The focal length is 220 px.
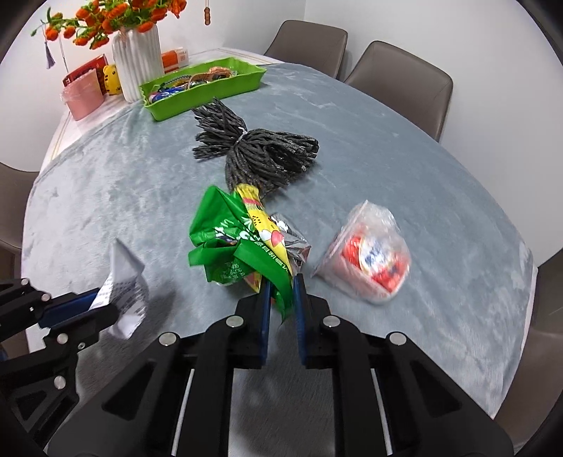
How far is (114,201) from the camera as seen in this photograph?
21.6 centimetres

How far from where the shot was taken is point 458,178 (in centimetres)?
28.6

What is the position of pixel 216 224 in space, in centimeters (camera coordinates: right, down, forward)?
(-4.6, -0.1, 14.9)

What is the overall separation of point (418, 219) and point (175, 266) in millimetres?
275

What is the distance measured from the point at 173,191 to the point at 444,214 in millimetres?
354

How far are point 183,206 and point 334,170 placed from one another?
0.602 feet

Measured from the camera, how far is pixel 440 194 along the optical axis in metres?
0.257

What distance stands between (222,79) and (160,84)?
0.183 metres

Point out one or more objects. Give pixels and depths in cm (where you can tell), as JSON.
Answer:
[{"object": "crumpled green snack wrapper", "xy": [239, 243], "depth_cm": 12.4}, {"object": "clear red-printed packet", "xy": [369, 257]}, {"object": "grey-covered desk", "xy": [387, 148], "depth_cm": 30.0}]

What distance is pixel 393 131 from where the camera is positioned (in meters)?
0.334

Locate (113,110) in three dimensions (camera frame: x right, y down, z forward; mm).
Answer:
(-440, -303, 379)

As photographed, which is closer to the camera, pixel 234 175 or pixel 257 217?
pixel 257 217

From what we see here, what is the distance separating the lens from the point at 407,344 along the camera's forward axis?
6.1 centimetres

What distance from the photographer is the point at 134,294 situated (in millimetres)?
111

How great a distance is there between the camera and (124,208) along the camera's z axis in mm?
213

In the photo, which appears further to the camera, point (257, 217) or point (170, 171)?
point (170, 171)

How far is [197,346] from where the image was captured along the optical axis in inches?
2.69
